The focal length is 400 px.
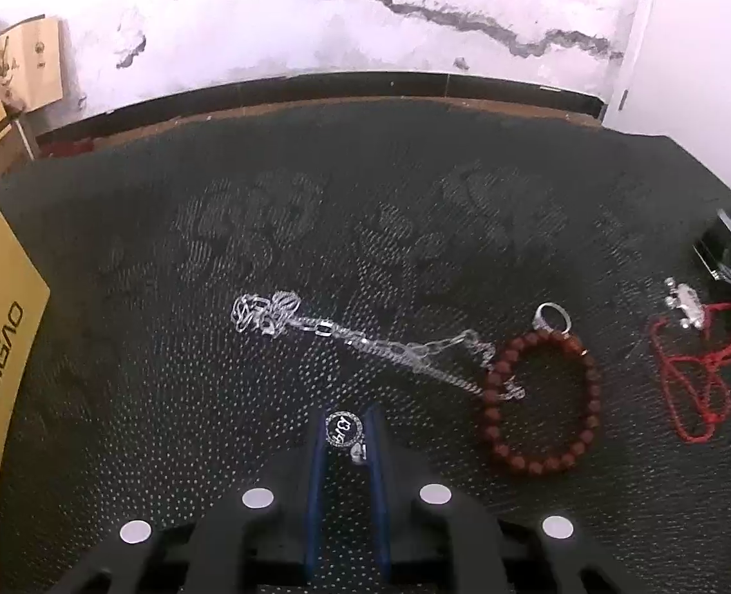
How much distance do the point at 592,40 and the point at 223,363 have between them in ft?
6.36

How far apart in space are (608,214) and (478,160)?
0.10 metres

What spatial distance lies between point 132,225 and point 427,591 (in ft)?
0.79

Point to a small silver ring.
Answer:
[342,428]

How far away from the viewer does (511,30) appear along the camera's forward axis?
1231 millimetres

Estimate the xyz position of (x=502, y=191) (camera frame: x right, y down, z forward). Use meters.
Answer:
(0.091, -0.071, 0.244)

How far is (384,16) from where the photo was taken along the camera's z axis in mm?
1152

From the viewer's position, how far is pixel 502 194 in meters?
0.24

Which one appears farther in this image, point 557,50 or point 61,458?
point 557,50

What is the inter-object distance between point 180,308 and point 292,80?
1.38 metres

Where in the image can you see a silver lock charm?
(686, 304)

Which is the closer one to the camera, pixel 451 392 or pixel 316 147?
pixel 451 392

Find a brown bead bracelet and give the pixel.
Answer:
[542,401]

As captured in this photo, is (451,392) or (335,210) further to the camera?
(335,210)

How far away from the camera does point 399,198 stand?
0.754 feet

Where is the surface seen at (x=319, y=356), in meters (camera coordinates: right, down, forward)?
(-0.019, 0.024, 0.159)

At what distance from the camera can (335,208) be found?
0.22 metres

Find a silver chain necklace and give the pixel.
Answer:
(339, 332)

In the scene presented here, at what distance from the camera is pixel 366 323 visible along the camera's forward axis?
171 mm

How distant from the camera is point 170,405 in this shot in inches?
5.48

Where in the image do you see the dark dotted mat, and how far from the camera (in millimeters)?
(209, 420), 137 millimeters

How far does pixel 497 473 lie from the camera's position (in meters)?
0.13
